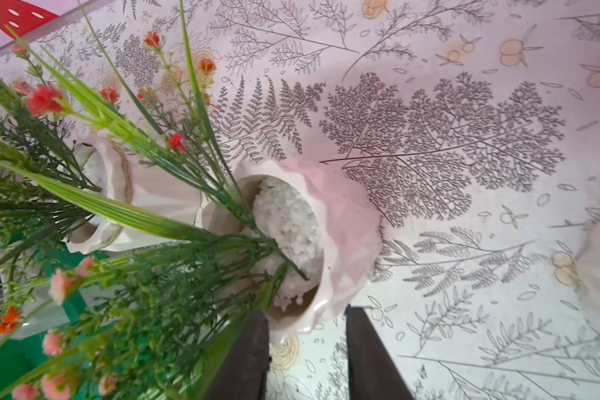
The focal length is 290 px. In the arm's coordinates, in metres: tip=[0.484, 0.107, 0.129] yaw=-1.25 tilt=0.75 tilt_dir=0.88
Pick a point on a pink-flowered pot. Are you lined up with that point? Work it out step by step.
Pink-flowered pot: pixel (343, 231)
Going straight down, the gripper lands at: (358, 286)
Offset right in the picture ≈ -0.003 m
Offset up in the picture ≈ 0.026 m
Picture right, in the arm's axes = (cos(yaw), sin(yaw)) = (cos(-1.25), sin(-1.25)) = (0.315, -0.949)
Picture up, in the arm's axes = (-sin(yaw), cos(yaw)) = (0.949, 0.315)
Move = offset right · picture right + offset up · picture up = -0.003 · (0.315, -0.949) + 0.026 · (0.949, 0.315) = (0.024, 0.011) m
Goal = tip + move = (0.484, 0.107) + (0.024, 0.011) = (0.508, 0.118) m
Length of the move = √(0.024² + 0.011²) = 0.026 m
Lined up (within 0.02 m)? 0.026 ≥ 0.02, so no
